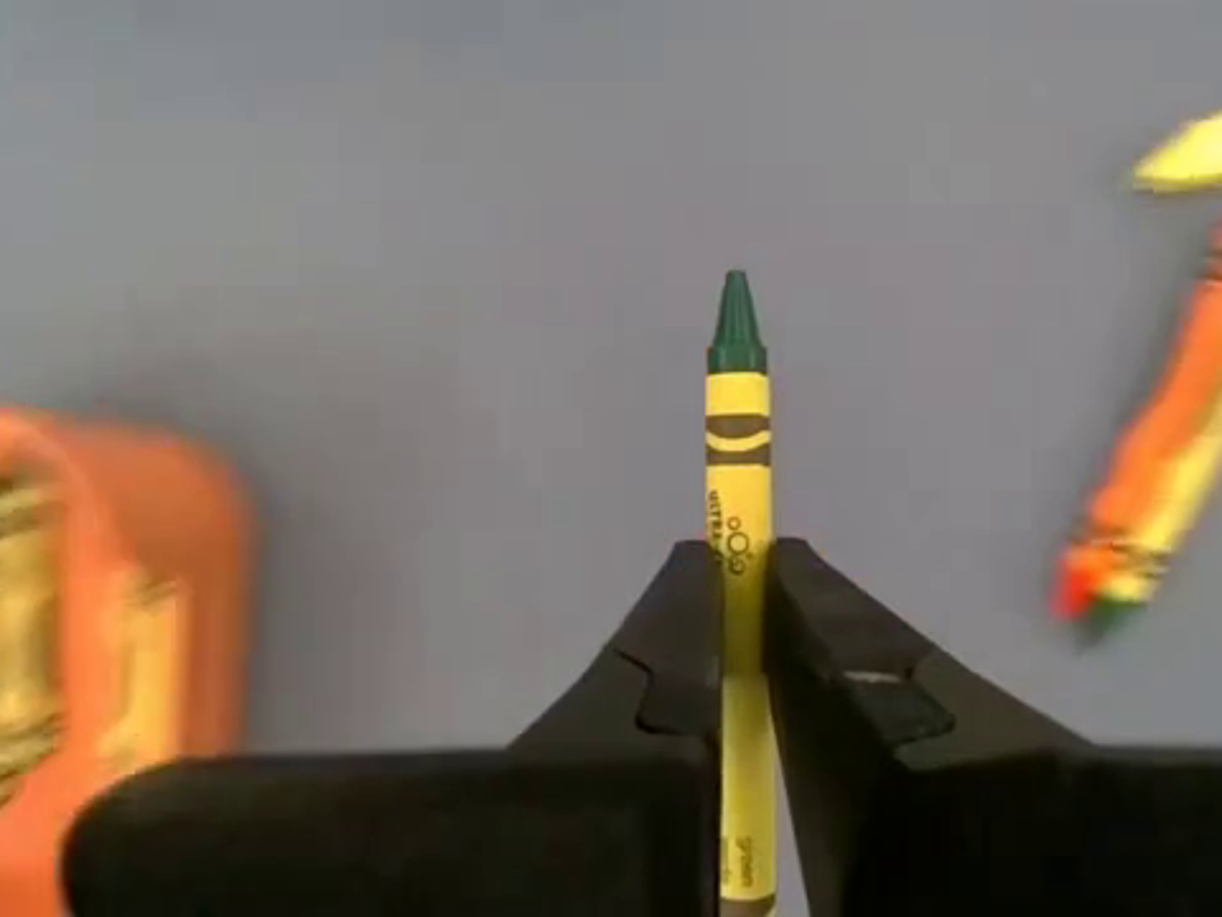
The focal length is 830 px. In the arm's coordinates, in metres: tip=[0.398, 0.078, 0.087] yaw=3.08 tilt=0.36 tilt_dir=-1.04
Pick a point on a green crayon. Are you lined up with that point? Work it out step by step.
Green crayon: pixel (734, 513)
Spot straight below the gripper: (787, 511)
Gap right in the picture ≈ -0.001 m
Gap up in the picture ≈ 0.012 m
Picture right, in the arm's axes = (cos(yaw), sin(yaw)) = (cos(3.08), sin(3.08)) = (-0.998, 0.062)
Picture up, in the arm's axes = (-sin(yaw), cos(yaw)) = (-0.062, -0.998)
Move = gap right × picture right + gap up × picture up = -0.001 × (-0.998, 0.062) + 0.012 × (-0.062, -0.998) = (0.000, -0.012) m
New position = tip + move = (0.398, 0.078) + (0.000, -0.012) = (0.398, 0.066) m
Distance to move = √(0.000² + (-0.012)²) = 0.012 m
Lined up (within 0.02 m)? 0.012 < 0.02, so yes
